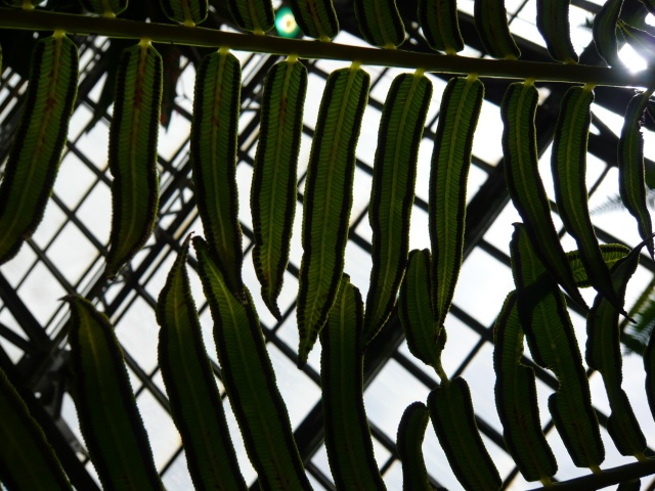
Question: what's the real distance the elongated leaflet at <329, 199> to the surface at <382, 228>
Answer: 2.4 cm

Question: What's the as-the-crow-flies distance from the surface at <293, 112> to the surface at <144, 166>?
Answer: 6.2 cm

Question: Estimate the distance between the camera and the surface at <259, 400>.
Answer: 40.3 cm

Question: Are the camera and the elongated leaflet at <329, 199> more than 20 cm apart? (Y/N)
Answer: Y

